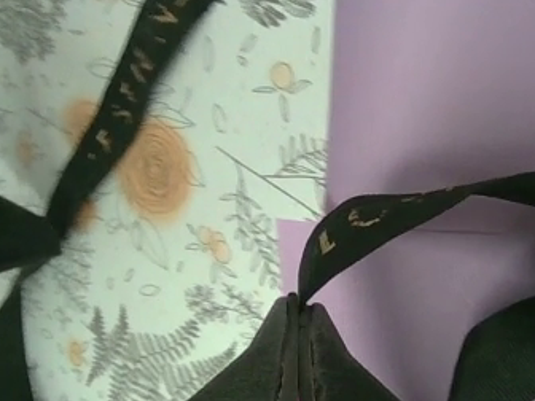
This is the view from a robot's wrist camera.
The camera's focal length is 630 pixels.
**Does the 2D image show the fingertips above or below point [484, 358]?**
Above.

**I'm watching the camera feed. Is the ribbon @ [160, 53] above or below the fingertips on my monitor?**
Above.

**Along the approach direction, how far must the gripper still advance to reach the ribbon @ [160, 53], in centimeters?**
Approx. 13.5 centimeters.

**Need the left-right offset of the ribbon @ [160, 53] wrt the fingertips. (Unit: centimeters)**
Left by 5.9 centimeters.

